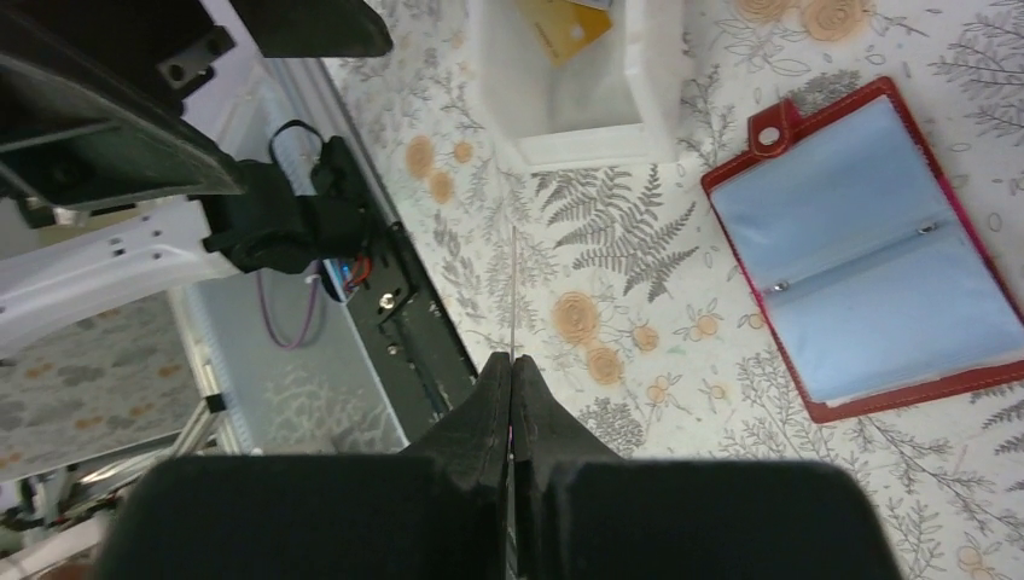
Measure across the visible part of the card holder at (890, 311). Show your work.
Real size ≈ 16.4 cm
Edge pixels: (796, 111), (931, 399)
Size in the image = √((931 − 796)² + (399 − 111)²) = 318 px
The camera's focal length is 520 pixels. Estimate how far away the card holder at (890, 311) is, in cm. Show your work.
Distance = focal length × real size / size in the image = 520 × 16.4 / 318 = 26.8 cm
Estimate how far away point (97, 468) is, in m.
2.01
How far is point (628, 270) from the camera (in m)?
0.36
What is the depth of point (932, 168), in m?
0.25
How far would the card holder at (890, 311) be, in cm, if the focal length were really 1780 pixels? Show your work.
Distance = focal length × real size / size in the image = 1780 × 16.4 / 318 = 91.8 cm
